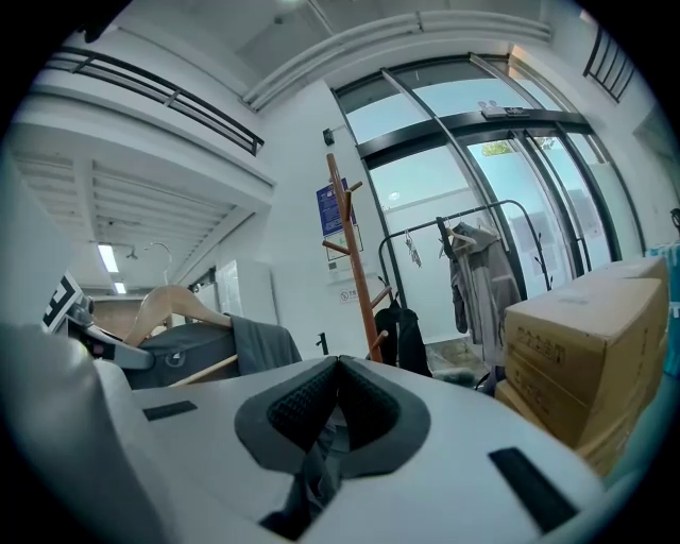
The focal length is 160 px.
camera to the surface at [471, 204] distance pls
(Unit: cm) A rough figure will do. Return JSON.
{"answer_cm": 116}
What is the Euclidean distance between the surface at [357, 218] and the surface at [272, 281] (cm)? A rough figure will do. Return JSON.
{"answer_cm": 105}
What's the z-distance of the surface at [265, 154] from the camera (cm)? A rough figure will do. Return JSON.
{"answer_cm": 183}
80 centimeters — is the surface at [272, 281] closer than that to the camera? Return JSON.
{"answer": false}
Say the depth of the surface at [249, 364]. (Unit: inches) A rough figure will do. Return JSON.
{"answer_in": 9}
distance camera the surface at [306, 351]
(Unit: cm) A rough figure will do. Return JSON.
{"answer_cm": 139}
